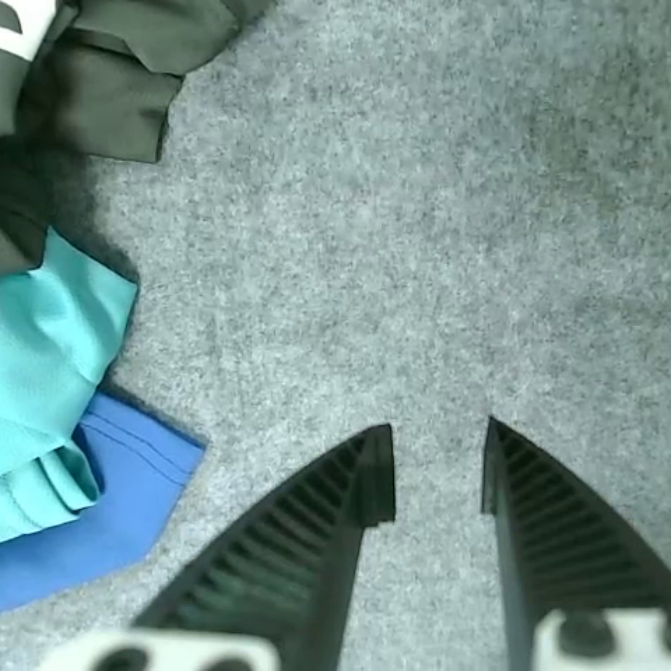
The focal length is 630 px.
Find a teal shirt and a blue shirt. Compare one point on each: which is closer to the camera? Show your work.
Teal shirt: at (42, 365), depth ~ 21.0 cm
Blue shirt: at (97, 519), depth ~ 24.6 cm
Compare the depths: 21.0 < 24.6
Closer: teal shirt
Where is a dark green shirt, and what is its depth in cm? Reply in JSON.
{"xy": [119, 69], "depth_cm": 19.9}
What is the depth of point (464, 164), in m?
0.215
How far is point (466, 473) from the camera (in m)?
0.240
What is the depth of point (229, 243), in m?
0.223
